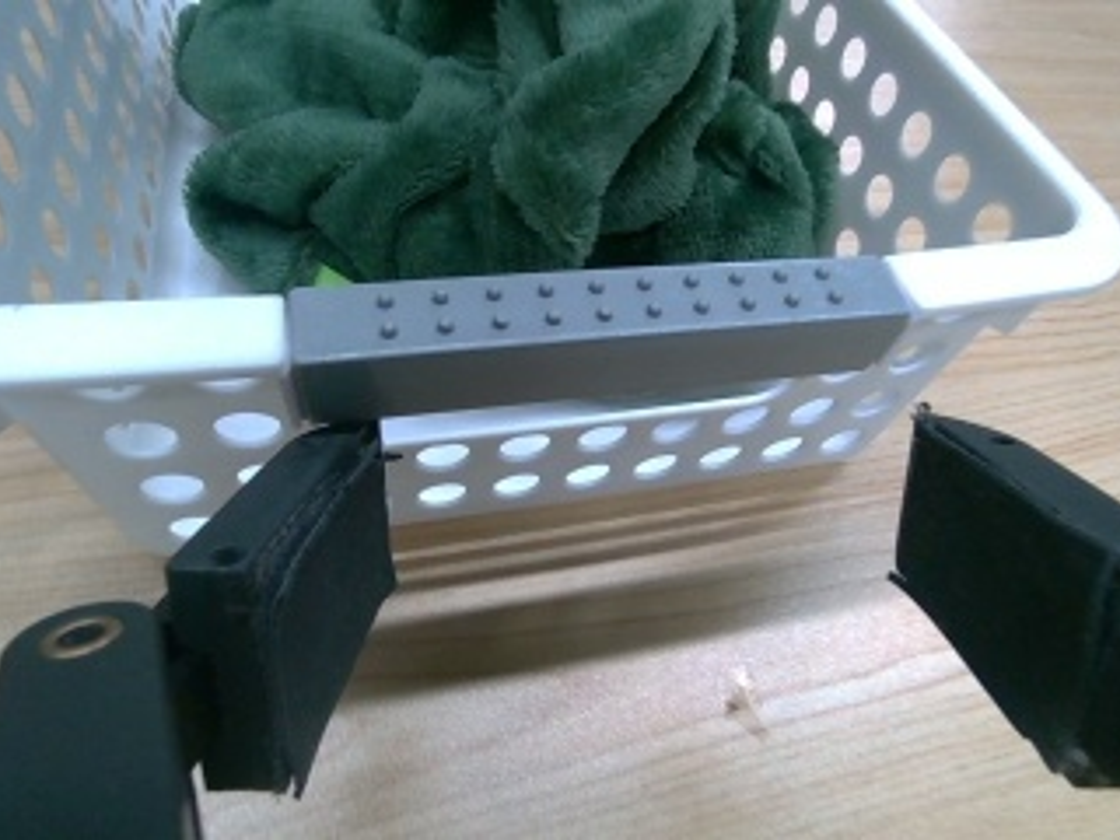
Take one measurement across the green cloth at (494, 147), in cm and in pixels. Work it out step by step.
Physical size ~ 13.9 cm
Opposite edges: (208, 147), (831, 147)
Apparent size = 831 - 208 = 623 px
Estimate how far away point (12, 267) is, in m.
0.112
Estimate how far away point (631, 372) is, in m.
0.097
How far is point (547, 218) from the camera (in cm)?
13.7
